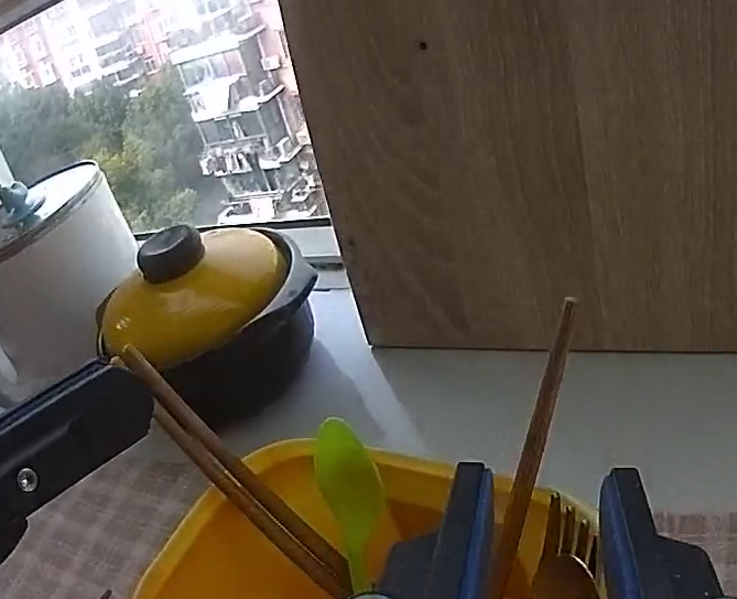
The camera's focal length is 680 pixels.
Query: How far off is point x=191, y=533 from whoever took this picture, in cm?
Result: Close to 21.5 cm.
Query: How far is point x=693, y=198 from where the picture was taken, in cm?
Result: About 33.7 cm.
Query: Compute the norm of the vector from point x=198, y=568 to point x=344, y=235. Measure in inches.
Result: It's about 11.0 in.
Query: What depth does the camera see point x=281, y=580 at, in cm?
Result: It's about 23.7 cm away.
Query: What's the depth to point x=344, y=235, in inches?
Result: Estimated at 17.9 in.
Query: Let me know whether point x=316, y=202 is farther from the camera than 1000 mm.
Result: no
